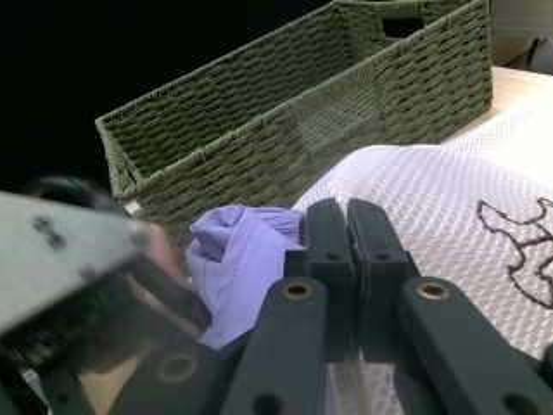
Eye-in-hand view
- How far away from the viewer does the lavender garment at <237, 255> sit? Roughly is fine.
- 146 millimetres
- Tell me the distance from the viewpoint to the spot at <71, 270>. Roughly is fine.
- 121 millimetres
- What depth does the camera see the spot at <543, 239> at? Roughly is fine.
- 180 millimetres
